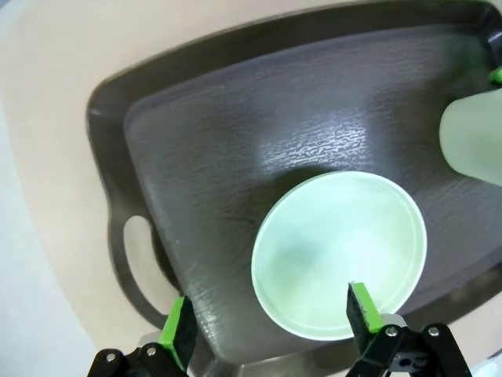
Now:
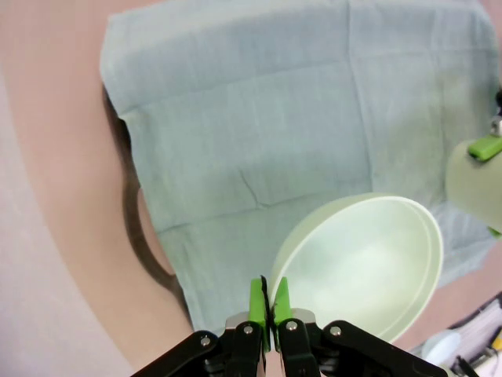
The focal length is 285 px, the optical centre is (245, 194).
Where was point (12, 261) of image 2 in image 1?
[11, 290]
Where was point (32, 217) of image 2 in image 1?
[25, 250]
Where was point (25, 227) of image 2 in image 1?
[20, 258]
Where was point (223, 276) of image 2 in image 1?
[219, 317]
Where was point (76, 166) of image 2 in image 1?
[62, 200]
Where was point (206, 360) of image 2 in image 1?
on the gripper
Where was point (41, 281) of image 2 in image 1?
[37, 312]
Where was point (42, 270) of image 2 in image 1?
[37, 302]
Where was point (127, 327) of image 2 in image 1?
hidden
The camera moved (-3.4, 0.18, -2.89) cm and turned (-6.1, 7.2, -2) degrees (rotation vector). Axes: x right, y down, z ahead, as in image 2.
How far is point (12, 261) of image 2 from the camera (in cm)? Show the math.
Match in image 1: (11, 290)
Lens distortion: too large to triangulate
Estimated depth ≈ 21.8 cm
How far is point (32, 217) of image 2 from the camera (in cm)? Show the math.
Match in image 1: (25, 250)
Lens distortion: too large to triangulate
Estimated depth ≈ 21.3 cm
